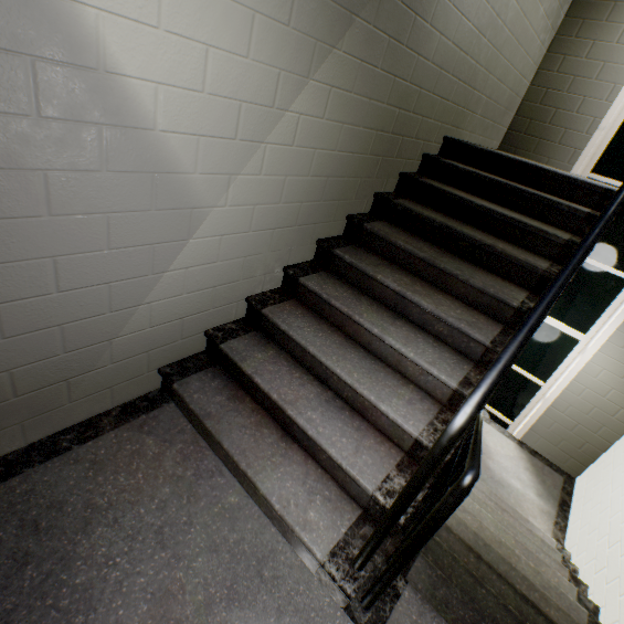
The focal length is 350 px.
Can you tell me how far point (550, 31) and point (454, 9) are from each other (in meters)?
2.39

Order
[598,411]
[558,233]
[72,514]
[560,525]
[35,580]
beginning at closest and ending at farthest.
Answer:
[35,580]
[72,514]
[558,233]
[560,525]
[598,411]

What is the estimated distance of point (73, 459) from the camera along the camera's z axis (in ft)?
5.72

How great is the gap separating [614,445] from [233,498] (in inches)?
201

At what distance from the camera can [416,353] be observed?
6.68ft

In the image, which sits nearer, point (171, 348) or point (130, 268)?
point (130, 268)

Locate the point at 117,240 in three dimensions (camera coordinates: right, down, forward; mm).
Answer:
(-840, -312, 1501)

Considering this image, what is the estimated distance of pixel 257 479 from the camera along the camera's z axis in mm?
1735

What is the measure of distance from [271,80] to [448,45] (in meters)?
1.72

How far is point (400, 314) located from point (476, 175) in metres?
1.48

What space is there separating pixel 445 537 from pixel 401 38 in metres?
3.27

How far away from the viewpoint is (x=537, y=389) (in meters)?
5.22

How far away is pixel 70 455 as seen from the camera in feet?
5.76

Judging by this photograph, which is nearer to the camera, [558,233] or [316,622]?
[316,622]

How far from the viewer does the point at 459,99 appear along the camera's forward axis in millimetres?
3087

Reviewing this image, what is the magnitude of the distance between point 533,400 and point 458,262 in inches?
153

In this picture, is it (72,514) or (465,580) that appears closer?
(72,514)

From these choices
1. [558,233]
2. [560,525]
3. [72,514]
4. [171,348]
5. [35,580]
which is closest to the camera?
[35,580]

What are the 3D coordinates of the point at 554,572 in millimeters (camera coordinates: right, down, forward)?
(2038, 2181, 3098)

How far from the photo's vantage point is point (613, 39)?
3623mm

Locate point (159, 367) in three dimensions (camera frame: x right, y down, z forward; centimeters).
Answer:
(-92, 33, 213)

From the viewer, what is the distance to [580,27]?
375cm

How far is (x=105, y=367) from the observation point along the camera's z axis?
6.00 ft
